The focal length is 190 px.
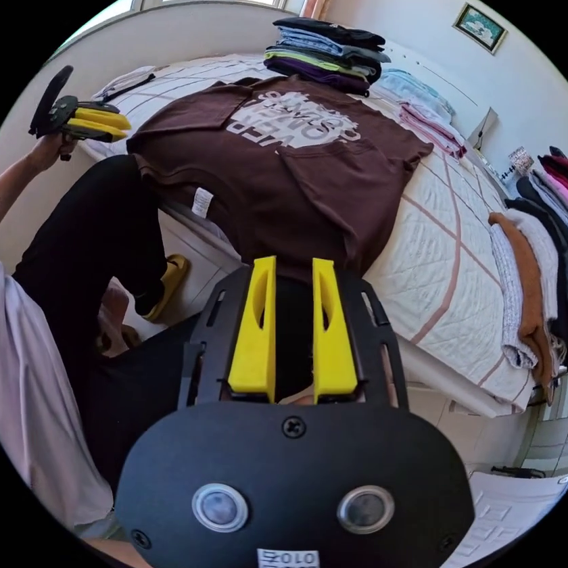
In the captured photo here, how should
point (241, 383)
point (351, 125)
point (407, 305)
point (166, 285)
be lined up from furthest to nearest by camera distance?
point (166, 285) → point (351, 125) → point (407, 305) → point (241, 383)

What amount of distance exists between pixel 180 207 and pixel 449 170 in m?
0.65

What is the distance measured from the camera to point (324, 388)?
0.194 ft

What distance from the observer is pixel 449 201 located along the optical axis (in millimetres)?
253

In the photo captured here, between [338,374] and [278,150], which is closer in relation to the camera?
[338,374]

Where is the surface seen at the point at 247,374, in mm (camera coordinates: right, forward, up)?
(-14, 64, -32)

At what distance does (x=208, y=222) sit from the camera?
0.26m

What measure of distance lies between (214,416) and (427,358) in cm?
31.1

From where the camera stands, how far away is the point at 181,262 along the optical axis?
0.70 metres

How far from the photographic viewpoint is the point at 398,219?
0.670ft

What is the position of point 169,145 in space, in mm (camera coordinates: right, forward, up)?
(-184, 221, 214)

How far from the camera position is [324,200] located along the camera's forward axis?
7.88 inches

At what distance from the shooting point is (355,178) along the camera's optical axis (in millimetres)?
214

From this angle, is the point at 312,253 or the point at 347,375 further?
the point at 312,253

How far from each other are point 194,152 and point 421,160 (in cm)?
44.8

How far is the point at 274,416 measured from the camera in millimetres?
47

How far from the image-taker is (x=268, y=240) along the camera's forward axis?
222 mm

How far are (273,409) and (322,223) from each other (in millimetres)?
191

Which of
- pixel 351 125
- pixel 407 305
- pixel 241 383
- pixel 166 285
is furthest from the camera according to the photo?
pixel 166 285

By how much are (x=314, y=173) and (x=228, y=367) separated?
0.23 metres

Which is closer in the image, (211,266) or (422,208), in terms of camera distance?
(422,208)

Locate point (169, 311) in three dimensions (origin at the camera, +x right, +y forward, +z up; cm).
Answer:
(-43.5, 64.5, -10.1)

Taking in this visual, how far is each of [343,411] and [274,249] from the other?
0.20 m
